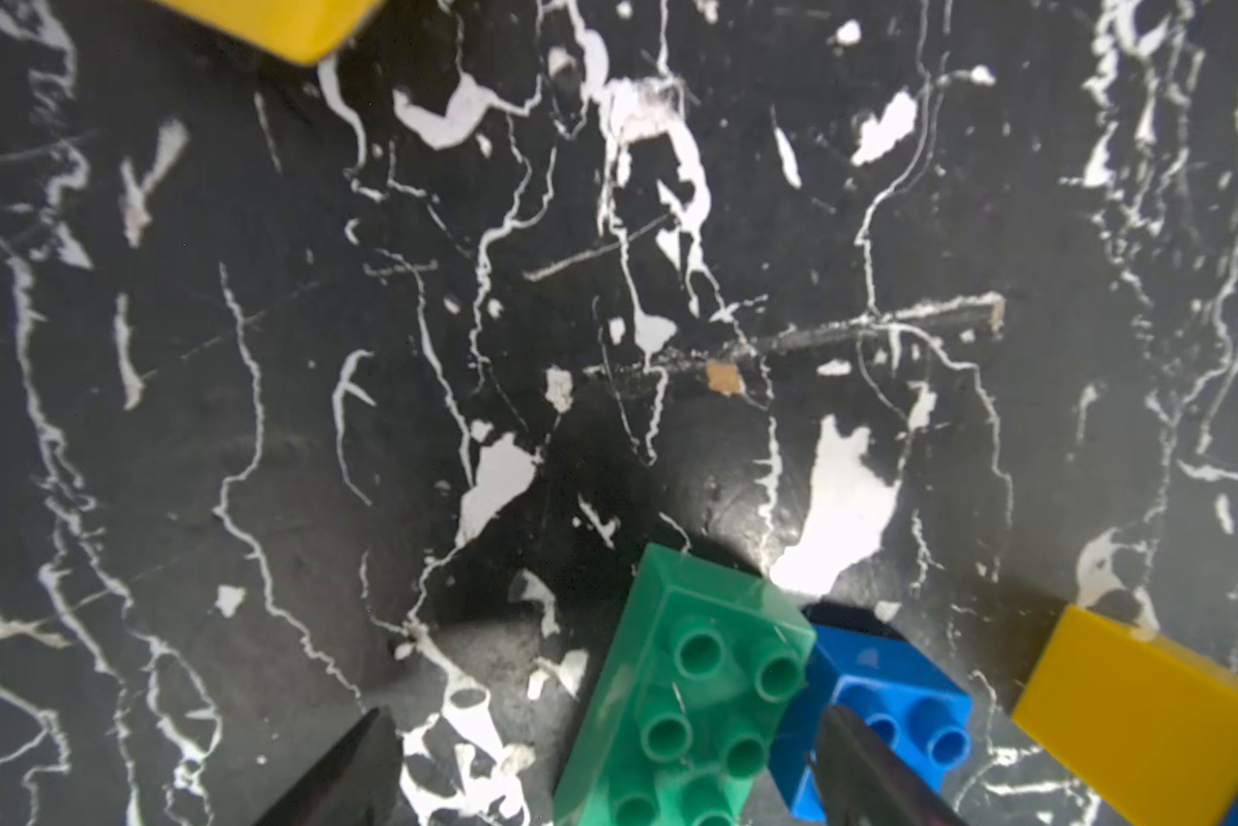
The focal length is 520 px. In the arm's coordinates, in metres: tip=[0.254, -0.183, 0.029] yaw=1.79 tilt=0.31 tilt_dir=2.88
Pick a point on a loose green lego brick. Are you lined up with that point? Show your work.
Loose green lego brick: pixel (682, 737)
Going straight down, the gripper lands at: (612, 733)
Error right in the picture: about 0.013 m
Error up in the picture: about 0.001 m
Picture right, in the arm's axes = (cos(yaw), sin(yaw)) = (cos(1.79), sin(1.79)) = (-0.217, 0.976)
Picture up, in the arm's axes = (-sin(yaw), cos(yaw)) = (-0.976, -0.217)
Move = error right * picture right + error up * picture up = 0.013 * (-0.217, 0.976) + 0.001 * (-0.976, -0.217) = (-0.004, 0.012) m
Target = tip + move = (0.254, -0.183) + (-0.004, 0.012) = (0.250, -0.171) m
Length of the move = sqrt((-0.004)^2 + 0.012^2) = 0.013 m
Lined up (within 0.02 m)? 0.013 < 0.02, so yes
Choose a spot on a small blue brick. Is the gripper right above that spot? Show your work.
Small blue brick: pixel (899, 713)
Going straight down, the gripper lands at: (612, 733)
Error right in the picture: about 0.058 m
Error up in the picture: about -0.002 m
Picture right, in the arm's axes = (cos(yaw), sin(yaw)) = (cos(1.79), sin(1.79)) = (-0.217, 0.976)
Picture up, in the arm's axes = (-sin(yaw), cos(yaw)) = (-0.976, -0.217)
Move = error right * picture right + error up * picture up = 0.058 * (-0.217, 0.976) + (-0.002) * (-0.976, -0.217) = (-0.011, 0.057) m
Target = tip + move = (0.254, -0.183) + (-0.011, 0.057) = (0.243, -0.126) m
Length of the move = sqrt((-0.011)^2 + 0.057^2) = 0.058 m
Lined up (within 0.02 m)? 0.058 >= 0.02, so no
